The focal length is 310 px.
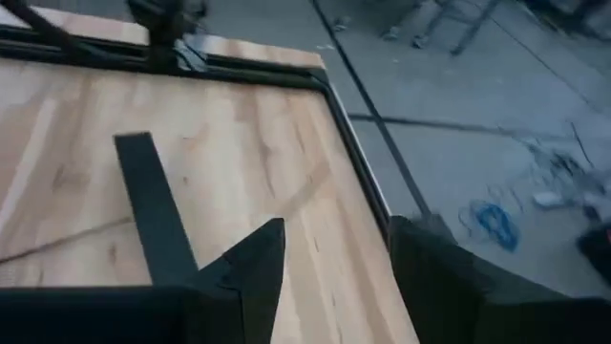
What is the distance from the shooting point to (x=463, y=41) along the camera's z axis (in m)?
3.35

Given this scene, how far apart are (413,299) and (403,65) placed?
305.3 cm

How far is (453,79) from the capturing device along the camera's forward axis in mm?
2955

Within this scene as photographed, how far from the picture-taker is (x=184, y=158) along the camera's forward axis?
1.718 ft

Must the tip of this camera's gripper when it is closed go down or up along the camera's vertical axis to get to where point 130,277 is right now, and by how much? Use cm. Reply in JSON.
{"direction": "down", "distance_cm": 11.1}

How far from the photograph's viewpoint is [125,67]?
0.61 metres

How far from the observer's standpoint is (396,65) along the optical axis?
2789mm

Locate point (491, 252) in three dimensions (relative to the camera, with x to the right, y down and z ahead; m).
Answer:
(1.052, 0.447, 1.751)

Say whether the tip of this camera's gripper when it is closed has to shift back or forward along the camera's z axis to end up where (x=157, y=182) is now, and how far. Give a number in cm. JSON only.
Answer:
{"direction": "forward", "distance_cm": 31.7}

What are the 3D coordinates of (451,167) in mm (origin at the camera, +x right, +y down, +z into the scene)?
(990, -46, 2116)

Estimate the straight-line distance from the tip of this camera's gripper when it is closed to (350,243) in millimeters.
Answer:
423

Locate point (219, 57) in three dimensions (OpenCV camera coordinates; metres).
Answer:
(-0.201, -0.266, 0.701)

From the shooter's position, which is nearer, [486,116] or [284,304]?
[284,304]

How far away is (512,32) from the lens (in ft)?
13.38

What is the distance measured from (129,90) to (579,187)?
3.12 metres

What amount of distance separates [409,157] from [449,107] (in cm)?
89.1

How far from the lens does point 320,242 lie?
0.50 metres

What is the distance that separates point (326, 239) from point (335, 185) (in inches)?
4.69

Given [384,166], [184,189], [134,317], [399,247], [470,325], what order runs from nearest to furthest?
[134,317], [470,325], [399,247], [184,189], [384,166]

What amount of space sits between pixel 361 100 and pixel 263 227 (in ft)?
7.48

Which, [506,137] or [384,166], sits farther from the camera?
[506,137]

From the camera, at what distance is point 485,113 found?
2729 millimetres

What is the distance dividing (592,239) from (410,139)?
52.81 inches

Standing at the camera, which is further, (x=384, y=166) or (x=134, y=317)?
(x=384, y=166)

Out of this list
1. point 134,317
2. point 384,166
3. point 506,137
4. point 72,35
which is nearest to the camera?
point 134,317

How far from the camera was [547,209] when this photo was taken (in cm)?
215.6

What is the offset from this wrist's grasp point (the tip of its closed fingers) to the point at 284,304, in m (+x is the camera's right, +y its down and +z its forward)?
(-0.041, 0.159, 0.312)
